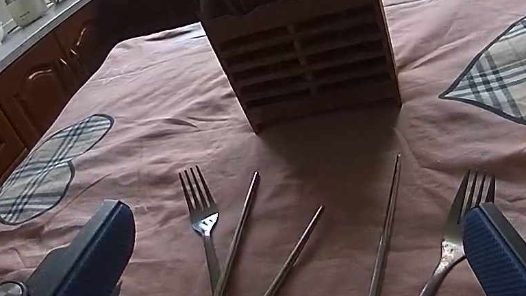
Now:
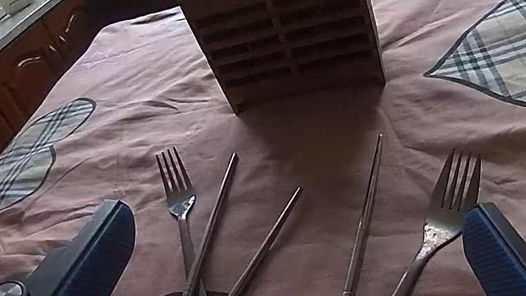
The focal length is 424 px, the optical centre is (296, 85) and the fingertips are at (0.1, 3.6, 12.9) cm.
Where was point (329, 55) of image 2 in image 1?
[347, 77]
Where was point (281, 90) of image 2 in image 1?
[300, 110]
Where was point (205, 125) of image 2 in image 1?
[226, 143]
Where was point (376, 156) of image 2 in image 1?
[394, 176]
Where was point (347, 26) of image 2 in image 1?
[366, 49]
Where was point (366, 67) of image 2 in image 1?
[383, 89]
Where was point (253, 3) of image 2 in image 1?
[275, 26]
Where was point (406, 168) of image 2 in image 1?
[424, 187]
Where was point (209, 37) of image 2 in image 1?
[231, 59]
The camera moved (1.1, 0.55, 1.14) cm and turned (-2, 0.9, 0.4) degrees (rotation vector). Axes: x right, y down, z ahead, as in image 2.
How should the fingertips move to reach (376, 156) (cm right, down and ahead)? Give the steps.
Match in image 1: (394, 176)
Lens distortion: too large to triangulate
Estimated depth: about 27.4 cm
Right of the camera: about 5.3 cm
Down from the camera: about 4.7 cm
From the fingertips = (right, down, depth) - fingertips = (5.3, 4.7, 27.4) - (0.1, 3.6, 12.9) = (5.2, 1.1, 14.5) cm
Would closing now pinch that exact spot? no
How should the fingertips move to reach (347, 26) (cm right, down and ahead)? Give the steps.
Match in image 1: (366, 49)
Lens distortion: small
Corrected for the turn = (366, 49) rotated by (2, -0.9, -0.4) degrees = (359, 34)
Parallax in x = 359 - 347 = 12 px
Pixels from centre = 359 - 296 = 63 px
Depth = (focal length * move right - pixels from centre * move ahead) / parallax = (424 * 1.1 - 63 * 1.14) / 12 = (466.4 - 71.82) / 12 = 394.58 / 12 = 32.9 cm
Right of the camera = (x - centre x) * depth / focal length = (347 - 296) * 32.9 / 424 = 4.0 cm
Down from the camera = (y - centre y) * depth / focal length = (26 - 85) * 32.9 / 424 = -4.6 cm
From the fingertips = (right, down, depth) - fingertips = (4.0, -4.6, 32.9) - (0.1, 3.6, 12.9) = (3.9, -8.2, 20.0) cm
Would closing now pinch that exact spot? no
